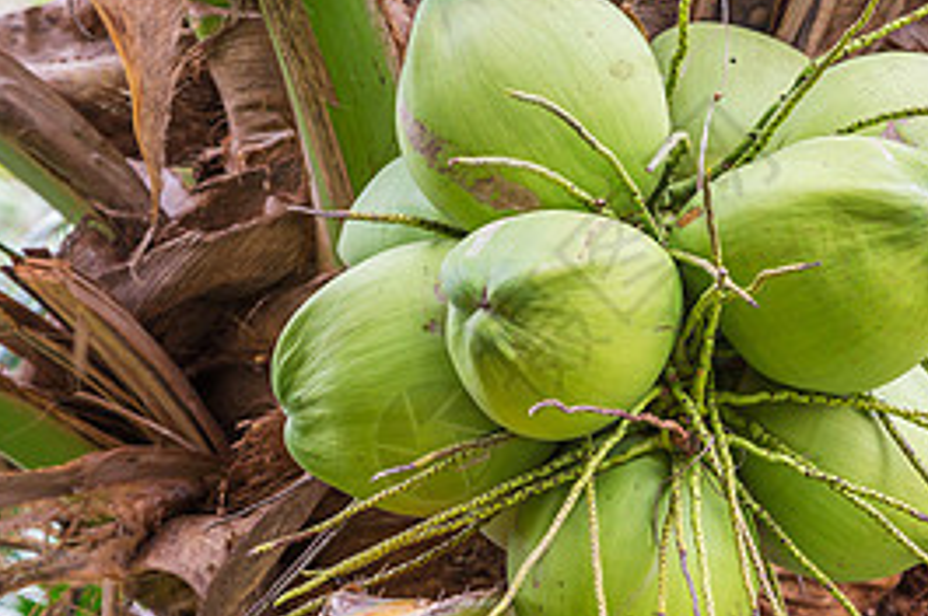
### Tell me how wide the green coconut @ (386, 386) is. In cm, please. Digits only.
18

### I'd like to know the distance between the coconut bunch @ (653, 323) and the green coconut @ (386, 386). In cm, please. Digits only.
21

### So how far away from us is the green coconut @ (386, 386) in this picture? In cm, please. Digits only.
170

